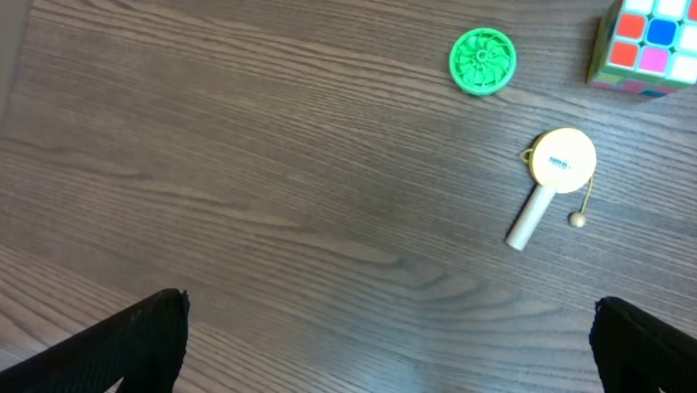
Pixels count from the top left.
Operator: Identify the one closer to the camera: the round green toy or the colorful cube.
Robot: The closer one is the colorful cube.
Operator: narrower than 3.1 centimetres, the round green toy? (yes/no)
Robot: No.
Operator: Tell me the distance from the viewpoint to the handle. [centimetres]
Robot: Approximately 32.0 centimetres.
